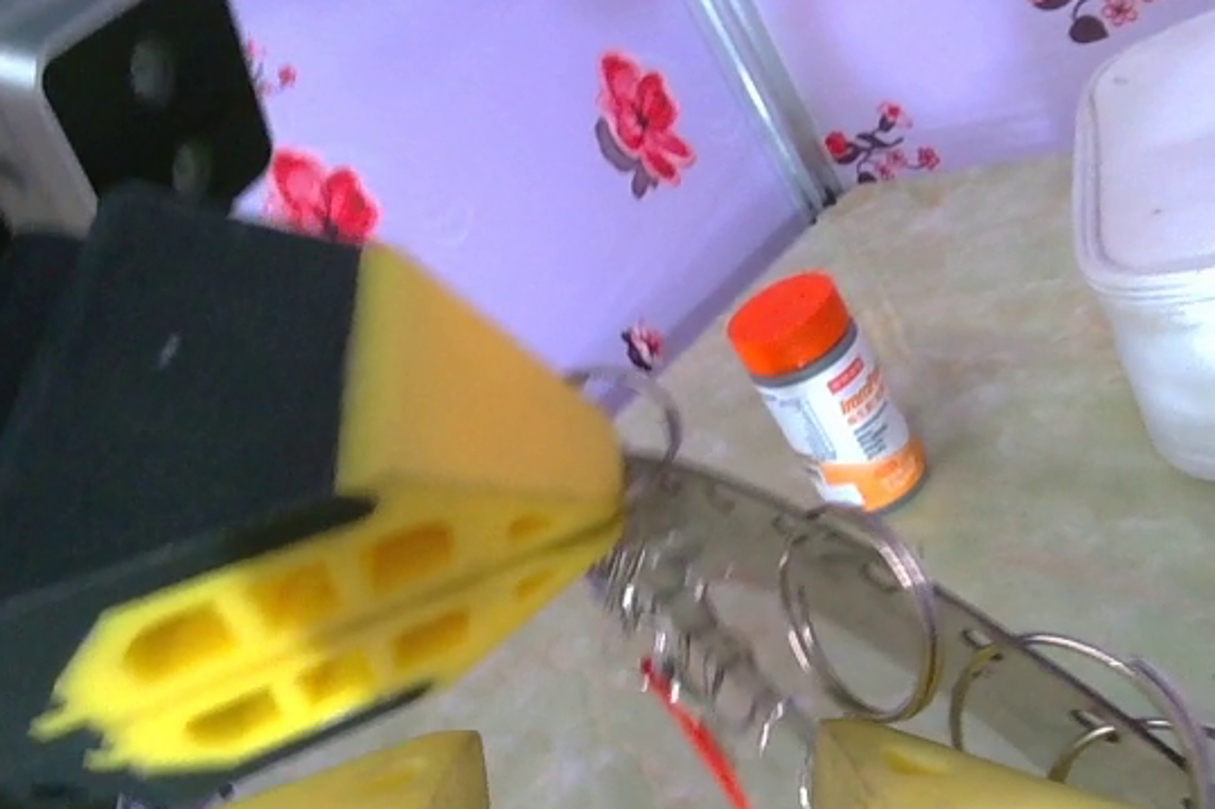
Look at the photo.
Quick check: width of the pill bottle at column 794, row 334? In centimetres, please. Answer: 5.0 cm
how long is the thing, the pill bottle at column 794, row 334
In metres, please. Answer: 0.116 m
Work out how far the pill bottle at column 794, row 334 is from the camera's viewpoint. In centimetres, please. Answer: 36.5 cm
